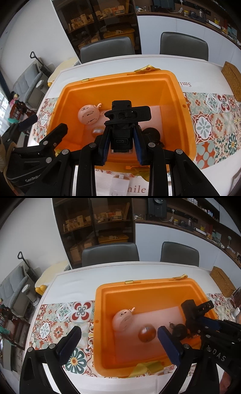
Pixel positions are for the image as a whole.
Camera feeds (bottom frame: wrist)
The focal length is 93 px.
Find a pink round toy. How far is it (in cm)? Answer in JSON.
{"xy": [123, 321], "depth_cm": 23.7}
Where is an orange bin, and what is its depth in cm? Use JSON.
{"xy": [150, 288], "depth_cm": 22.1}
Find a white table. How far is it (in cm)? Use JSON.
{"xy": [84, 282], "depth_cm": 46.4}
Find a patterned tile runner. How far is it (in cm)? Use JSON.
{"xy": [60, 318], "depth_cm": 33.3}
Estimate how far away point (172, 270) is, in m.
0.483
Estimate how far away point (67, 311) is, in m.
0.354
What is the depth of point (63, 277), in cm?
52.4
